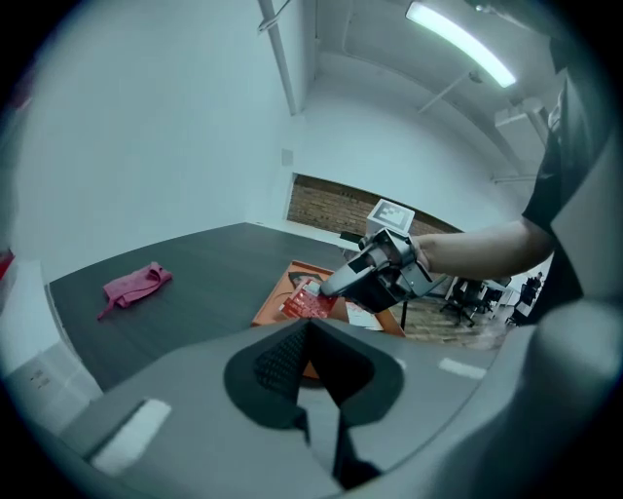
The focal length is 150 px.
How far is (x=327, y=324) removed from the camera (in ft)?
0.327

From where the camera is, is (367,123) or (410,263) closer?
(410,263)

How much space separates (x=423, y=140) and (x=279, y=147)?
198.7 centimetres

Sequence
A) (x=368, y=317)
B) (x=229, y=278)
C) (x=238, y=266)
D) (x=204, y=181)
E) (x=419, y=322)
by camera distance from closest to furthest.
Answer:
(x=368, y=317)
(x=229, y=278)
(x=238, y=266)
(x=204, y=181)
(x=419, y=322)

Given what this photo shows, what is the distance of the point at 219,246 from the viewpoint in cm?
55.5

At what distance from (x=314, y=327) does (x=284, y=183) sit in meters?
1.853

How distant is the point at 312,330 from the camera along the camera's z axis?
0.336 feet

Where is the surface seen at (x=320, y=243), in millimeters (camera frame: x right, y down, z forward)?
(98, -42, 1052)

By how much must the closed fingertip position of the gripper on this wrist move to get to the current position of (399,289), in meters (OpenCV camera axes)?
(0.121, 0.004, 0.071)

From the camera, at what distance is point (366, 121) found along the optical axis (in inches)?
58.09

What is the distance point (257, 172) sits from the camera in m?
1.108

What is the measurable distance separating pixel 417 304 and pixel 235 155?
2822mm

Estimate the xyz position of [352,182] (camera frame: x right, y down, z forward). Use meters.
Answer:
(0.575, -0.833, 1.713)

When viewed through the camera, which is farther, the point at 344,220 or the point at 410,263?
the point at 344,220

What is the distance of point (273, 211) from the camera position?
1777 mm

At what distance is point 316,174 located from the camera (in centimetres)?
171.4

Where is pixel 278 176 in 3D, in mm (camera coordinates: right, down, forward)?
(-344, -883, 1679)

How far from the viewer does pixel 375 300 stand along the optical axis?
0.667ft

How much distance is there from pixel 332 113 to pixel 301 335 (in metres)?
2.289

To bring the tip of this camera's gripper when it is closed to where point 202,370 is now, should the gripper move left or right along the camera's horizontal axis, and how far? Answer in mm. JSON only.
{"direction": "left", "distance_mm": 44}

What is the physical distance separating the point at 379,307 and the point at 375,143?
211.1 cm

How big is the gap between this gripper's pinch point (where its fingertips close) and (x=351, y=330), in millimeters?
32

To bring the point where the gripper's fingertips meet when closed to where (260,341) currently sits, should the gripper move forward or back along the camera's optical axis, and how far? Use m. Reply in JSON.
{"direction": "back", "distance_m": 0.042}

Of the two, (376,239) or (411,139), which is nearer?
(376,239)

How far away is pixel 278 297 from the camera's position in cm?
23.2

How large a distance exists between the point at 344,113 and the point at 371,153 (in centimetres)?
64.2

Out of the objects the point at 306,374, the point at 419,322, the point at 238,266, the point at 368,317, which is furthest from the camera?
the point at 419,322
